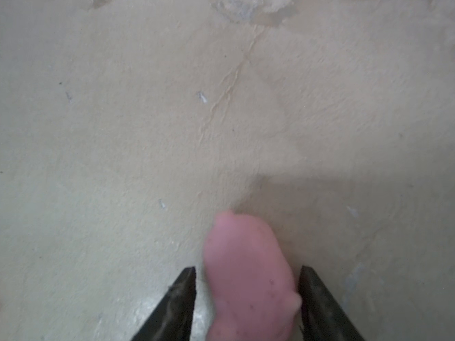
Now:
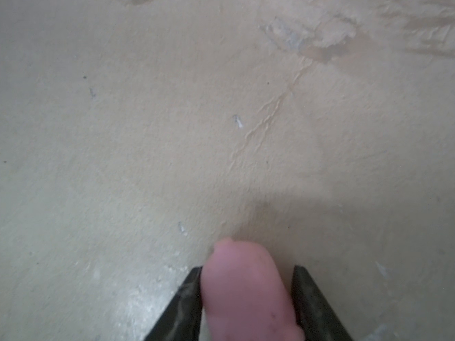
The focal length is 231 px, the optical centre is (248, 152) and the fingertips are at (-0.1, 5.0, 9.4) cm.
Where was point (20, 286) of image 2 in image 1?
[29, 280]
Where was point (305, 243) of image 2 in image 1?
[277, 199]
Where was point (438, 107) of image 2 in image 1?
[391, 47]
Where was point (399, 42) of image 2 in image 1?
out of view
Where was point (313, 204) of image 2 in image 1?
[280, 162]
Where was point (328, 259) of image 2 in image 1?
[301, 210]
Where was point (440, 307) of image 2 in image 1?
[413, 239]
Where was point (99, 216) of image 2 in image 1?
[88, 206]
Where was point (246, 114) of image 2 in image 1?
[208, 89]
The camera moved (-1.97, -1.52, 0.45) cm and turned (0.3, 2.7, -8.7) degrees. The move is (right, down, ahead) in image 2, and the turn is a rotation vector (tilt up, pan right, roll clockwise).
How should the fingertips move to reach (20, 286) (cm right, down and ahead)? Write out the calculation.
Match in image 1: (29, 280)
Lens distortion: small
Corrected for the turn = (29, 280) rotated by (-0.3, -2.7, 8.7) degrees = (-12, 251)
Disparity in y = 251 - 286 = -35 px
Pixels from centre = 251 - 152 = 99 px
Depth = (focal length * move down - pixels from centre * move ahead) / disparity = (231 * (-1.52) - 99 * 0.45) / (-35) = (-351.12 - 44.55) / (-35) = -395.67 / (-35) = 11.3 cm
Right of the camera: about -11.1 cm
Down from the camera: about 6.1 cm
From the fingertips = (right, down, depth) - fingertips = (-11.1, 6.1, 11.3) - (-0.1, 5.0, 9.4) = (-11.0, 1.1, 1.9) cm
Between the fingers? no
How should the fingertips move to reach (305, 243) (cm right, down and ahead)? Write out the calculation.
Match in image 1: (277, 199)
Lens distortion: small
Corrected for the turn = (277, 199) rotated by (-0.3, -2.7, 8.7) degrees = (259, 203)
Disparity in x = 259 - 305 = -46 px
Pixels from centre = 259 - 248 = 11 px
Depth = (focal length * move right - pixels from centre * move ahead) / disparity = (231 * (-1.97) - 11 * 0.45) / (-46) = (-455.07 - 4.95) / (-46) = -460.02 / (-46) = 10.0 cm
Right of the camera: about 2.5 cm
Down from the camera: about 3.7 cm
From the fingertips = (right, down, depth) - fingertips = (2.5, 3.7, 10.0) - (-0.1, 5.0, 9.4) = (2.6, -1.3, 0.6) cm
Between the fingers? maybe
